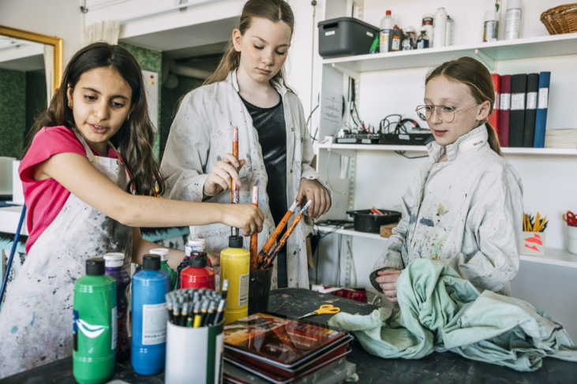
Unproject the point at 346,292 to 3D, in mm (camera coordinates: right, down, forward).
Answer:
(338, 585, 2582)

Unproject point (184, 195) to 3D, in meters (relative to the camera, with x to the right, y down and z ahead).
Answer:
(-0.30, 0.01, 1.29)

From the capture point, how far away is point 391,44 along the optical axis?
8.47ft

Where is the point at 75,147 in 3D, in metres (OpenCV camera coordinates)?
(-0.50, -0.10, 1.04)

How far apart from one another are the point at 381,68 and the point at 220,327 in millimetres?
2484

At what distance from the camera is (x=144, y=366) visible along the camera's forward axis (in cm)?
76

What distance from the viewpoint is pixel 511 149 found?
7.19 ft

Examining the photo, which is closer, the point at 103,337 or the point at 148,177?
the point at 103,337

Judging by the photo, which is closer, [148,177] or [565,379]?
[565,379]

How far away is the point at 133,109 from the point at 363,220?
1.62 meters

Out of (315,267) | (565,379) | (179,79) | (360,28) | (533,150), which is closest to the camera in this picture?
(565,379)

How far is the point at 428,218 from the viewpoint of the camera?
1.41 metres

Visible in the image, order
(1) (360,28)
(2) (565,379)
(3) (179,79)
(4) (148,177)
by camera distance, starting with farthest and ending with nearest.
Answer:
(3) (179,79) > (1) (360,28) > (4) (148,177) > (2) (565,379)

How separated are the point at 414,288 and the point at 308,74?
2380 mm

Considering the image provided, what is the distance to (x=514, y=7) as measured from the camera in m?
2.27

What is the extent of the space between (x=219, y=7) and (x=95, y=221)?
2.86m

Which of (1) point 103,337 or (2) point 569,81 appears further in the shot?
(2) point 569,81

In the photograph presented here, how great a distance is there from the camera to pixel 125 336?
0.84 metres

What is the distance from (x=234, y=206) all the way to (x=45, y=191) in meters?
0.46

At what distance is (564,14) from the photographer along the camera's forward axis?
6.63ft

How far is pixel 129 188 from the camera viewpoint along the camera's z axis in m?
1.24

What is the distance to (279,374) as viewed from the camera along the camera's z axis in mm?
717

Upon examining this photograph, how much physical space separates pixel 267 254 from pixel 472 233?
1.99ft
